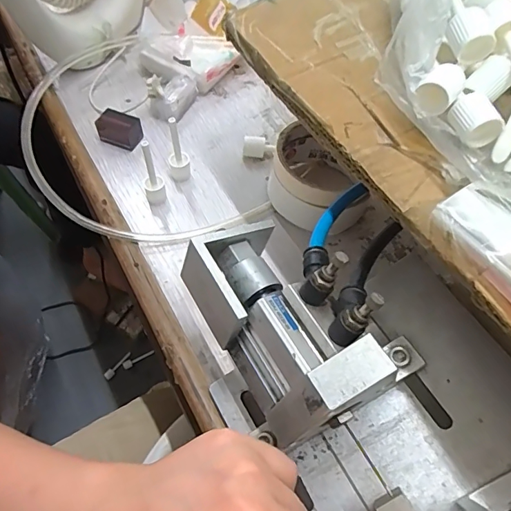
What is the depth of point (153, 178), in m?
0.37
